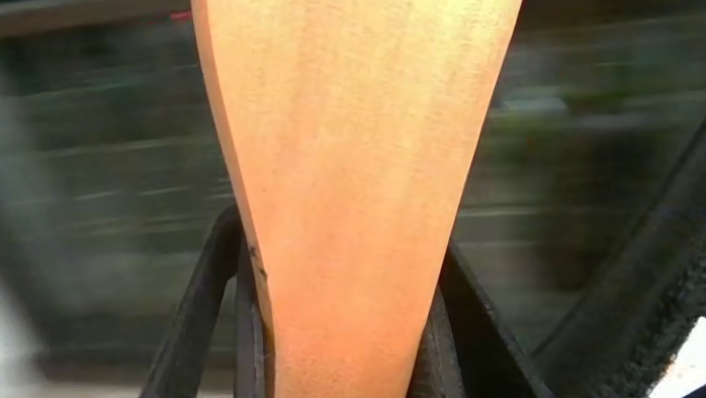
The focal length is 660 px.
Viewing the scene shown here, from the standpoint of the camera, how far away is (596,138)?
0.856 m

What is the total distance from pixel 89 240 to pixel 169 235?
0.166 metres

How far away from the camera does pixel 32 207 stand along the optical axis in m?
1.088

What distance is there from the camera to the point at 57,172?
1027mm

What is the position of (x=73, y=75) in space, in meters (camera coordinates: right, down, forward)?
(-0.399, -0.177, 0.906)

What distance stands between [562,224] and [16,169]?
0.862 metres

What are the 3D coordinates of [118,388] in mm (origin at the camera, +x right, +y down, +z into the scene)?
(-495, 399, 1312)

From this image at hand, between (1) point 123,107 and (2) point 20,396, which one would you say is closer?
(1) point 123,107

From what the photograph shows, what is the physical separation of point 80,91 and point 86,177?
6.39 inches

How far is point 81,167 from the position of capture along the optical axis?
1.011 metres

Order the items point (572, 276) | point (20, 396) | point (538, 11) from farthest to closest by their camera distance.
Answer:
point (20, 396) > point (572, 276) > point (538, 11)

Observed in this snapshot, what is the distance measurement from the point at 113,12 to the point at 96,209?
37.9cm

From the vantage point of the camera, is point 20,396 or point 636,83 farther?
point 20,396

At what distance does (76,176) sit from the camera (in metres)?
1.024

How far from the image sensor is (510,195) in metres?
0.932

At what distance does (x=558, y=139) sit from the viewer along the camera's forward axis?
2.833 ft

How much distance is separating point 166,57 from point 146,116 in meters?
0.109

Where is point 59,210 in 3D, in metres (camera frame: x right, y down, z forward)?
(-0.507, 0.017, 1.080)

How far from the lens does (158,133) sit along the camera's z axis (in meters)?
0.947

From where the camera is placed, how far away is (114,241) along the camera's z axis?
1.101 meters

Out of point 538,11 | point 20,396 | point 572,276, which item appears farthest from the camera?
point 20,396

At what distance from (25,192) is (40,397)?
55.3 centimetres

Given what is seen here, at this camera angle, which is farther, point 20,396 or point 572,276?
point 20,396
